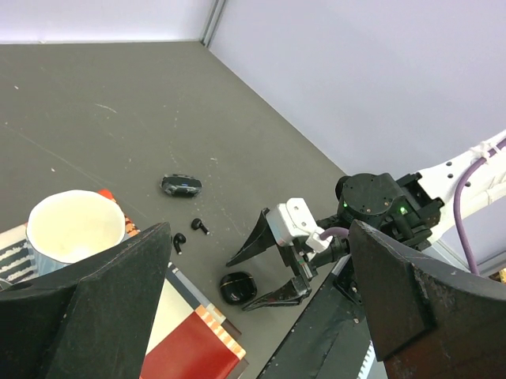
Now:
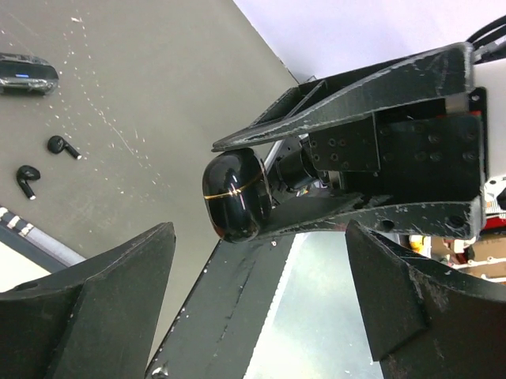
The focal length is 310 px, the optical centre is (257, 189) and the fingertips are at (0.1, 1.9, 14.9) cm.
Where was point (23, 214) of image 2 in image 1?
[174, 261]
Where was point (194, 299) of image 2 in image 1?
[283, 351]
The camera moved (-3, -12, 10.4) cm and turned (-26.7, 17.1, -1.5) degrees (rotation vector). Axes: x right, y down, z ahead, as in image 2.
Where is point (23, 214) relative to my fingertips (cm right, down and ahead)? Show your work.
Match in image 1: (174, 261)
Lens distortion: small
Corrected for the turn = (174, 261) rotated by (26.7, -17.1, 1.5) degrees = (60, 109)
Parallax in y = 109 - 214 = -105 px
Pixels from centre = 109 - 189 = -80 px
Depth = (focal length * move down - pixels from centre * move ahead) / parallax = (310 * (-12) - (-80) * 10.4) / (-105) = (-3720 - (-832)) / (-105) = -2888 / (-105) = 27.5 cm
Right of the camera ~ -21.1 cm
Down from the camera ~ 2.2 cm
Offset = (right, down, depth) - fingertips = (-21.1, 2.2, 27.5) - (0.1, 1.9, 14.9) = (-21.2, 0.3, 12.6) cm
Between the fingers? no
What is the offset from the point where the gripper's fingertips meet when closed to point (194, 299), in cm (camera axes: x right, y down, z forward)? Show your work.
Match in image 1: (283, 351)
Lens distortion: small
Corrected for the turn = (283, 351) rotated by (26.7, -17.1, 1.5) degrees = (188, 194)
Parallax in y = 194 - 299 = -105 px
Pixels from centre = 194 - 189 = 5 px
Depth = (focal length * move down - pixels from centre * move ahead) / parallax = (310 * (-12) - 5 * 10.4) / (-105) = (-3720 - 52) / (-105) = -3772 / (-105) = 35.9 cm
Right of the camera = (x - centre x) * depth / focal length = (194 - 257) * 35.9 / 310 = -7.3 cm
Down from the camera = (y - centre y) * depth / focal length = (299 - 189) * 35.9 / 310 = 12.7 cm
Offset = (right, down, depth) - fingertips = (-7.3, 12.7, 35.9) - (0.1, 1.9, 14.9) = (-7.4, 10.8, 21.0) cm
Between the fingers? no
